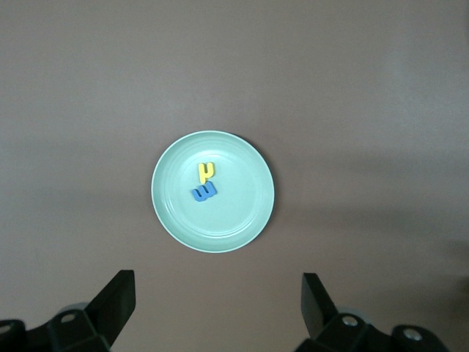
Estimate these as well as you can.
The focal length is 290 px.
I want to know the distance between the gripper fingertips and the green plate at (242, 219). about 31.0 centimeters
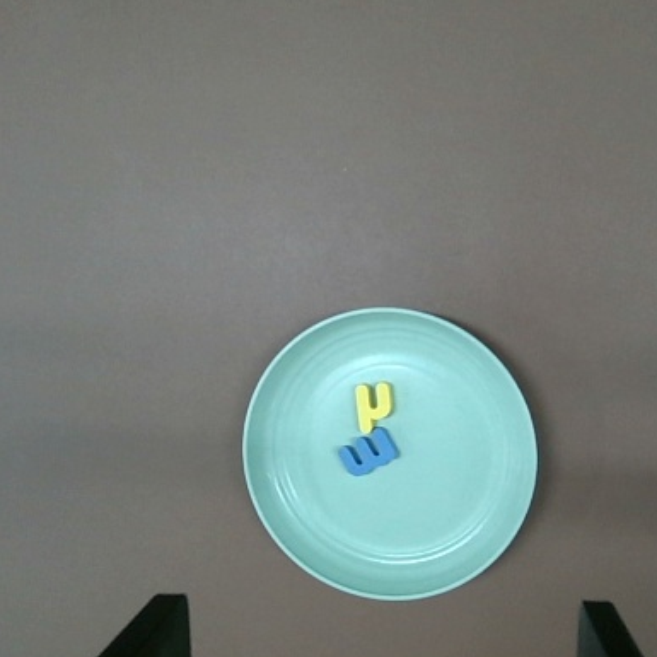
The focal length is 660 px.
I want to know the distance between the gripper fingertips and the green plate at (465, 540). about 29.7 centimeters
